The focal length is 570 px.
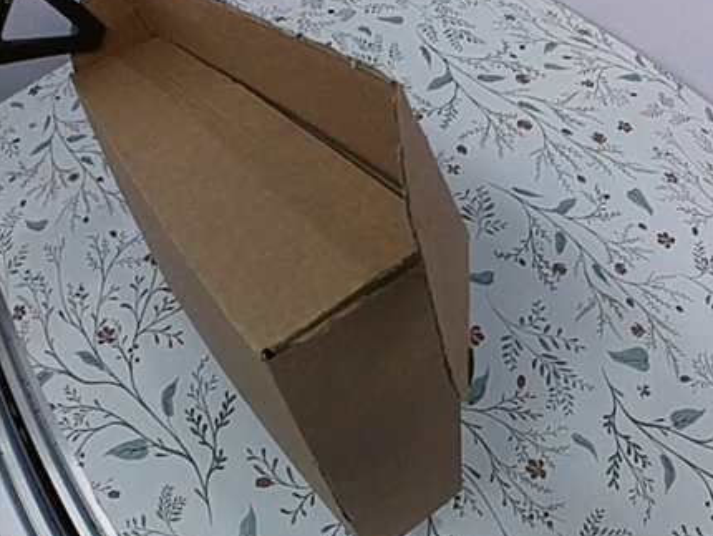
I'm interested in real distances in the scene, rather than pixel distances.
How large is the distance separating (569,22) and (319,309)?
631mm

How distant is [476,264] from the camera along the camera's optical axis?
0.424 meters

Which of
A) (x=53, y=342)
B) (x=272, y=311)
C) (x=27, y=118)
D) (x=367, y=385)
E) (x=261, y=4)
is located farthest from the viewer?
(x=261, y=4)

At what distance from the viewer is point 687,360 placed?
371mm

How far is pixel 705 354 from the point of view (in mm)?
373

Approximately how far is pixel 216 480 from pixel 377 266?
0.252m

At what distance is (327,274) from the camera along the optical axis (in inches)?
6.02

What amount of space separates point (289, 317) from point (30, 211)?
1.457ft

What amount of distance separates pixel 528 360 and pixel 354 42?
400mm

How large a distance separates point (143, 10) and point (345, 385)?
9.44 inches

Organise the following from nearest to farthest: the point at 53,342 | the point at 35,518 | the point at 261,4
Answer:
the point at 35,518 < the point at 53,342 < the point at 261,4

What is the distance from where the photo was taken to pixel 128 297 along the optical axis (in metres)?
0.418

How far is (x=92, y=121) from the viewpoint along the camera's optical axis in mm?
253

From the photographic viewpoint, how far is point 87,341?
398mm

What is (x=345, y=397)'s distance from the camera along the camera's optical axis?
0.166 metres

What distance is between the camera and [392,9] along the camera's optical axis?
63.2 cm

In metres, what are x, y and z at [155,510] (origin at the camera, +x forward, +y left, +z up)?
(0.329, 0.134, -0.154)

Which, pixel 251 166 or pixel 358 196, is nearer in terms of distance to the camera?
pixel 358 196

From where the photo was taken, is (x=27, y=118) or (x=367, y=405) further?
(x=27, y=118)

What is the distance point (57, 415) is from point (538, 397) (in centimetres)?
34.3

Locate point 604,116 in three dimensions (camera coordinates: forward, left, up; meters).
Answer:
(0.521, -0.248, 0.156)

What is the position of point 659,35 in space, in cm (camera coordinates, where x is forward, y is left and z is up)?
(55.9, -34.7, 27.8)

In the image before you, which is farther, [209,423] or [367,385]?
[209,423]
